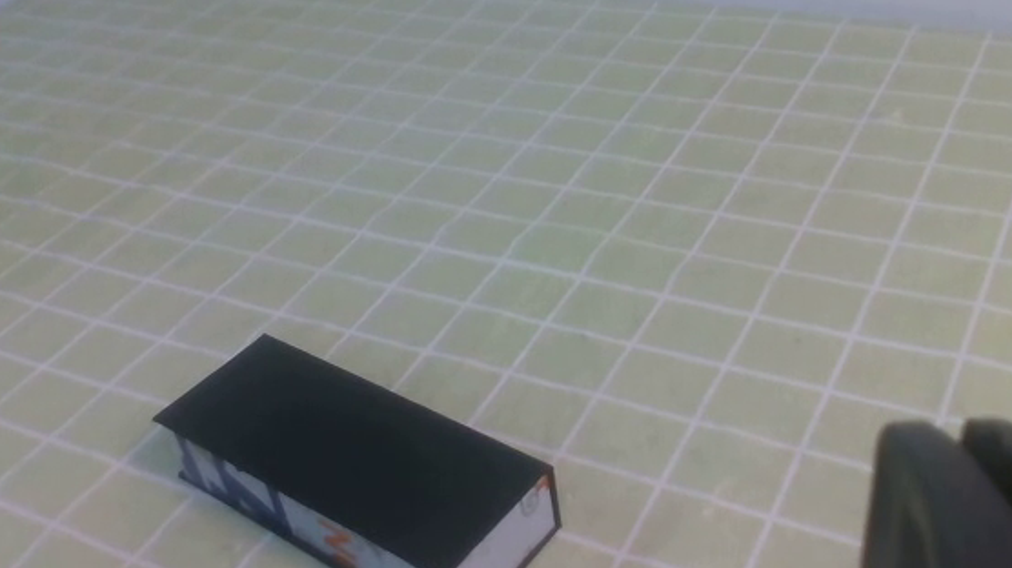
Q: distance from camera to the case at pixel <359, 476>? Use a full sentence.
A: The case at pixel <359, 476> lies at roughly 0.422 meters from the camera.
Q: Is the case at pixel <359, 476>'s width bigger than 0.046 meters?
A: Yes.
